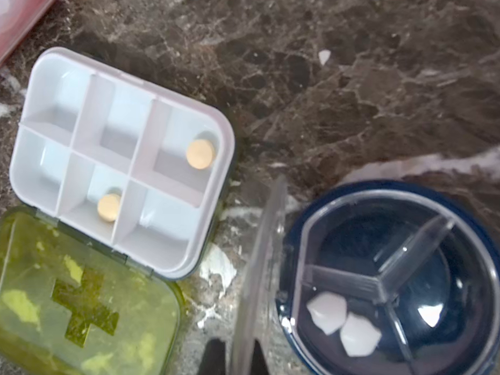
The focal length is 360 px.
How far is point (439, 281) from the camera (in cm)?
12.1
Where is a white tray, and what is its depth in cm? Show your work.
Pixel: (109, 130)
Edges: (19, 125), (216, 203)
Apparent span = √((216 - 19)² + (203 - 125)²) = 212 px
Actual span ≈ 8.9 cm
Depth = focal length × actual span / apparent span = 360 × 8.9 / 212 = 15.1 cm
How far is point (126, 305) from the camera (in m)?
0.168
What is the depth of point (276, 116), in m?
0.143
